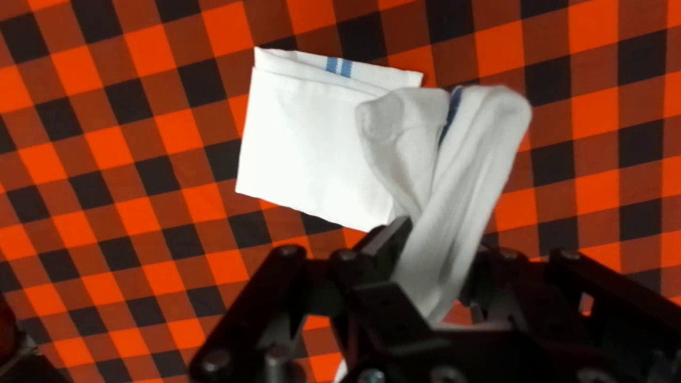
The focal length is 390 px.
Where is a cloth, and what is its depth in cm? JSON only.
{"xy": [304, 169], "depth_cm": 40.9}
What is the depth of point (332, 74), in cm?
37.5
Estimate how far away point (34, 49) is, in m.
0.389
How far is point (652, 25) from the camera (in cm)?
34.8
